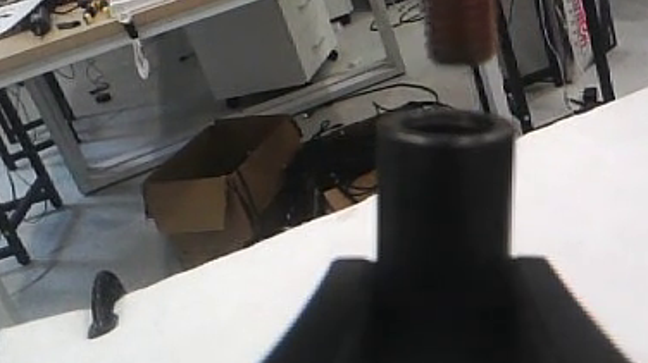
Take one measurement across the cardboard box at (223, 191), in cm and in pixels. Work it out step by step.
Actual size: about 40.3 cm
Opposite edges: (165, 233), (300, 137)
Size in the image = sqrt((300 - 165)^2 + (233 - 137)^2) = 166 px
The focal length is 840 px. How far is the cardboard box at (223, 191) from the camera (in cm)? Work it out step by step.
Depth = focal length * actual size / size in the image = 840 * 40.3 / 166 = 203.9 cm
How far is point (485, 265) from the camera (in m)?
0.108
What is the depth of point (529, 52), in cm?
252.0
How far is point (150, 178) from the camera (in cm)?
207.6
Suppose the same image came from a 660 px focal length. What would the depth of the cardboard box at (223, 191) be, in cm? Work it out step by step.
Depth = focal length * actual size / size in the image = 660 * 40.3 / 166 = 160.2 cm
